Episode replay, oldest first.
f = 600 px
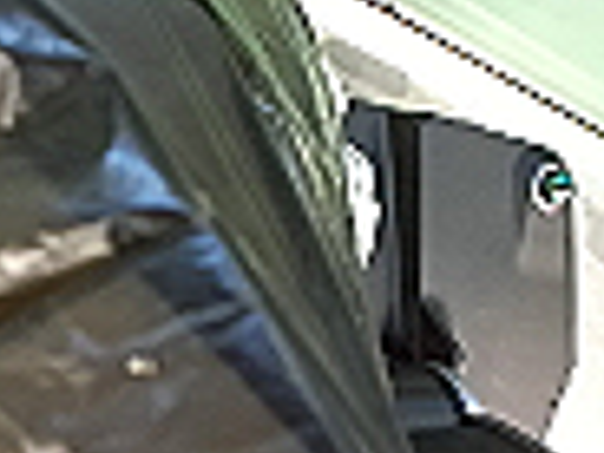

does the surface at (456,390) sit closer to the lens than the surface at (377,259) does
Yes.
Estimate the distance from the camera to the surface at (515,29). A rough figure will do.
Approximately 902 mm.
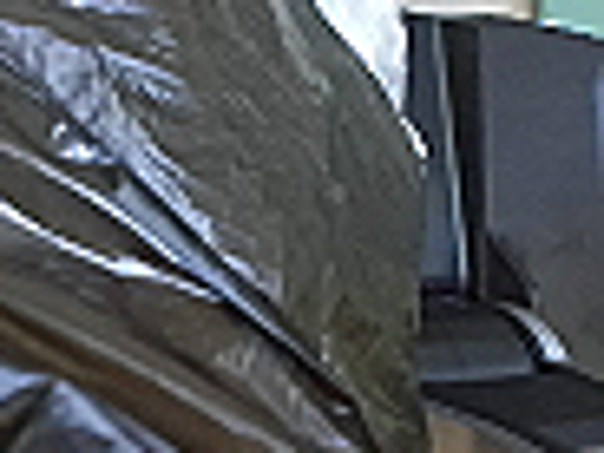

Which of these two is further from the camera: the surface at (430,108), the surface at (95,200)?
The surface at (430,108).
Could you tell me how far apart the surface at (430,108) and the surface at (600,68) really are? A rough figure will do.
Approximately 159 mm.
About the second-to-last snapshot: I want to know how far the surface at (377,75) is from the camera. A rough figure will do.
Approximately 882 mm.
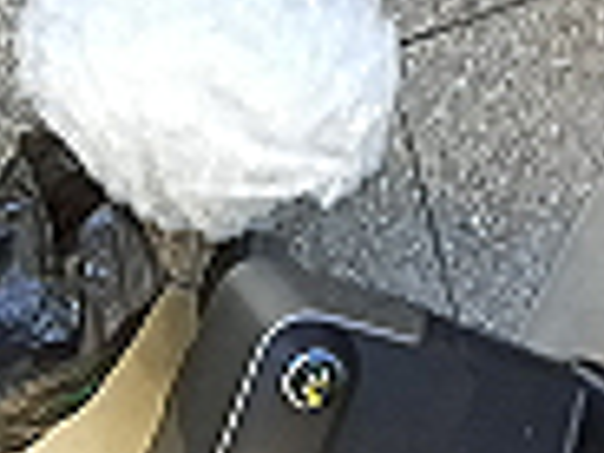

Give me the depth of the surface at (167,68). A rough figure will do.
Approximately 466 mm.
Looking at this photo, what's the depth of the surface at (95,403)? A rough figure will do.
Approximately 759 mm.
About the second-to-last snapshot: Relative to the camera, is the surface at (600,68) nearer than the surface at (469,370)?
No.
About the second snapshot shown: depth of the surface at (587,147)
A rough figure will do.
Approximately 541 mm.
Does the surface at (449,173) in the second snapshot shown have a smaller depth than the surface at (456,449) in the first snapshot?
No.
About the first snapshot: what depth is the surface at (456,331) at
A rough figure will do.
Approximately 604 mm.
